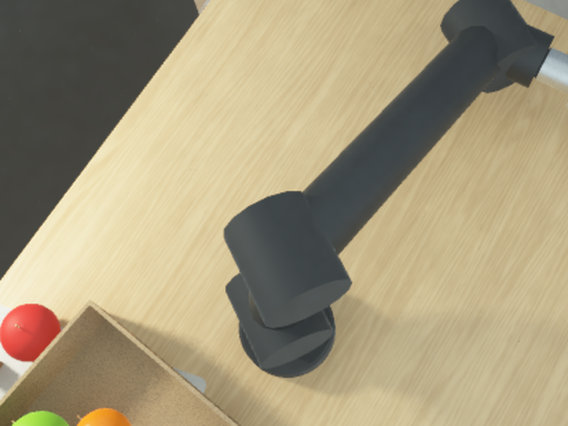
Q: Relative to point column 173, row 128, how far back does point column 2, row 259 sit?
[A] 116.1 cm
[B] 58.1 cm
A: [B] 58.1 cm
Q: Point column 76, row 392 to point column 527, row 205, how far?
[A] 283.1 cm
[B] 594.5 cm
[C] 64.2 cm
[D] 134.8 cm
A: [C] 64.2 cm
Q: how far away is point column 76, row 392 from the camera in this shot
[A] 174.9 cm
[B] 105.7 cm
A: [B] 105.7 cm
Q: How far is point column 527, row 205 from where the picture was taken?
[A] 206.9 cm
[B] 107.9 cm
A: [B] 107.9 cm
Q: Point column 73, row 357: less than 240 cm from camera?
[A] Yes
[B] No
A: [A] Yes
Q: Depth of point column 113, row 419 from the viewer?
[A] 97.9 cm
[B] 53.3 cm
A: [A] 97.9 cm
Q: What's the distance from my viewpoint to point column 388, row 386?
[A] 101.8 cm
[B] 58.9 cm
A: [A] 101.8 cm
